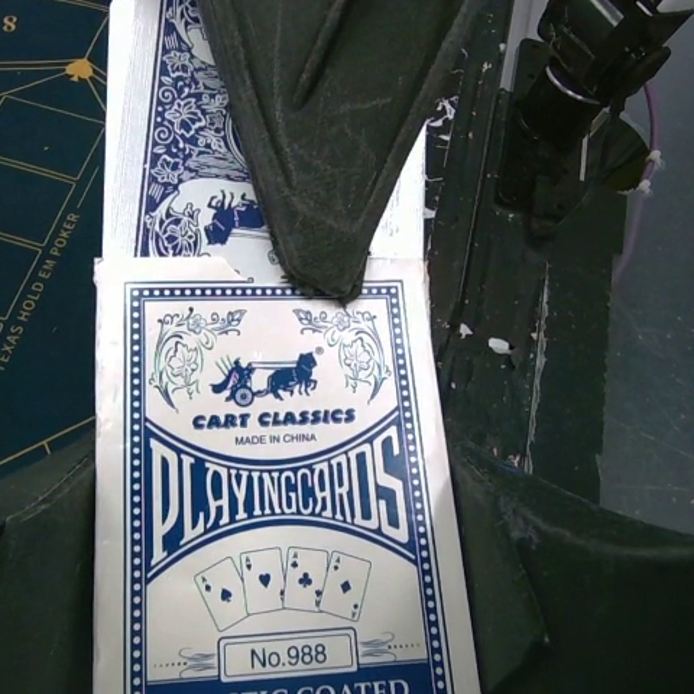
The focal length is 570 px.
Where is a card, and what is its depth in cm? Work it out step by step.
Position in the image: (260, 567)
Endpoints: (259, 549), (267, 612)
Span in pixels = sqrt((267 - 259)**2 + (612 - 549)**2) = 64 px
Actual span ~ 1.0 cm
Distance from the camera = focal length * actual span / span in pixels = 570 * 1.0 / 64 = 8.9 cm
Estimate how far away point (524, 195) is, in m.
0.483
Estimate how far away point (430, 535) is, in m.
0.099
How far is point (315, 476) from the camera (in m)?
0.100
